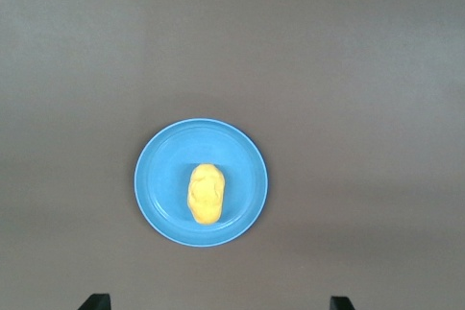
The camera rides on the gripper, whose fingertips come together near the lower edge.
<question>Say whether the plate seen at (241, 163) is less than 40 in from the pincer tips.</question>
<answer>yes</answer>
